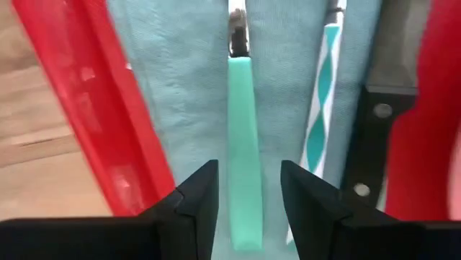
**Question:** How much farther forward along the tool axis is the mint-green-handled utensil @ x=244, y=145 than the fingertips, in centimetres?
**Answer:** 1.3 centimetres

